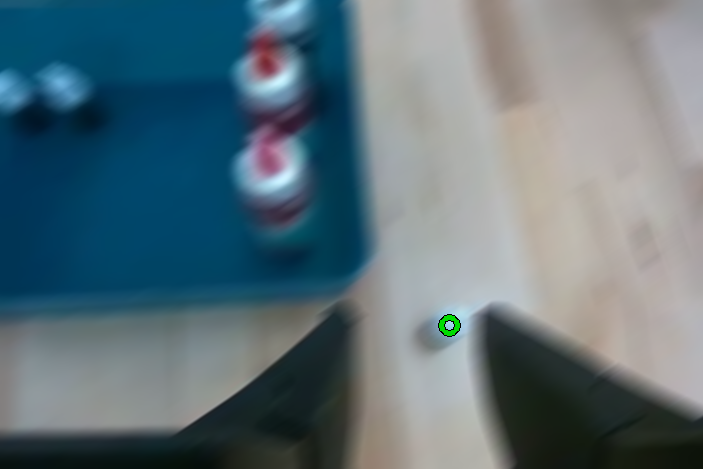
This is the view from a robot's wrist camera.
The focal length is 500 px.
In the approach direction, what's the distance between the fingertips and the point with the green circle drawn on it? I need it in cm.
I'd say 13.3 cm.
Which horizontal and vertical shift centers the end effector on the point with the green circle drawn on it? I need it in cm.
It needs 3.0 cm to the right and 7.8 cm down.
